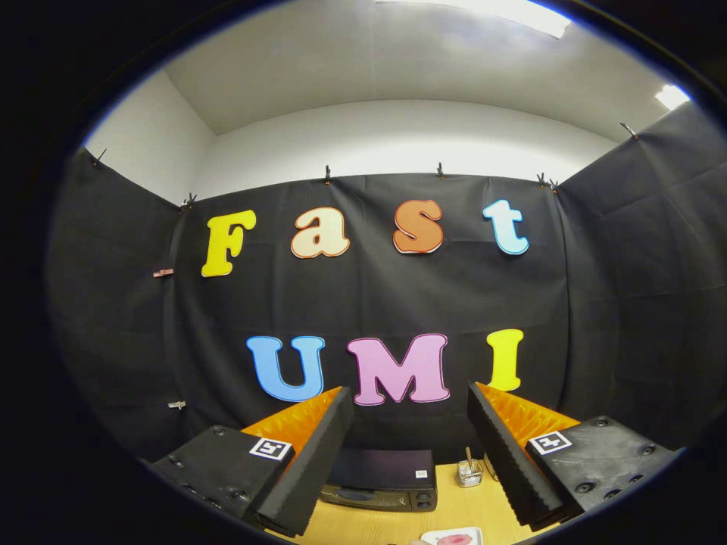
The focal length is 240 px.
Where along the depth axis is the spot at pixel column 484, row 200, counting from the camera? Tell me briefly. Somewhere near 85.2 cm.
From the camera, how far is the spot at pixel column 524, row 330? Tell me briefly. 71.6 cm.
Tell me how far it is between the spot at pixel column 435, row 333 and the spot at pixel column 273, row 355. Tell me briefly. Approximately 59.8 cm.
